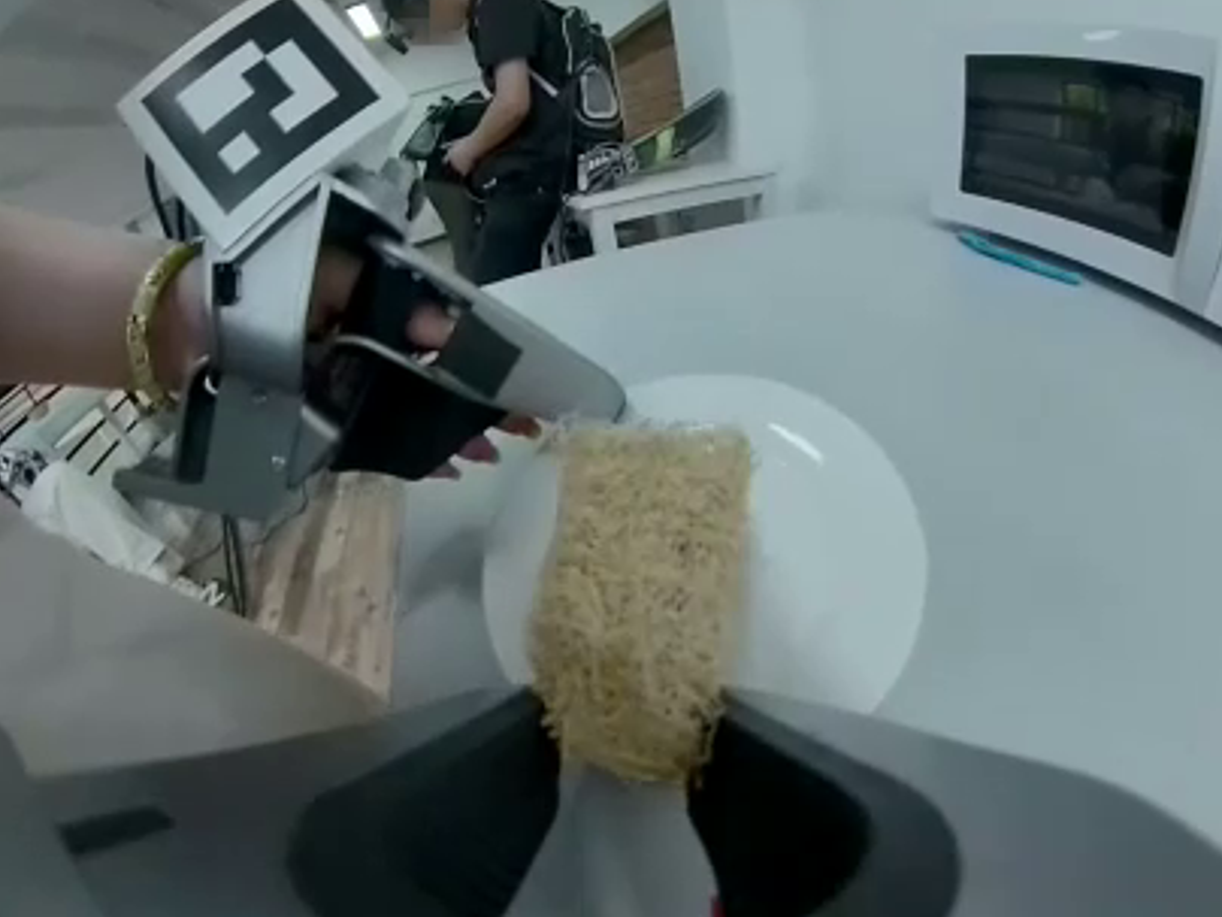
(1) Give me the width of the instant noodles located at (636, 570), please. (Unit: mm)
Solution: 46 millimetres.
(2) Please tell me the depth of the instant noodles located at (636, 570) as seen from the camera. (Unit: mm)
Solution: 97 millimetres.
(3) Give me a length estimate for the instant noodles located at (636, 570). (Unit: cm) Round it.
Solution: 8 centimetres.
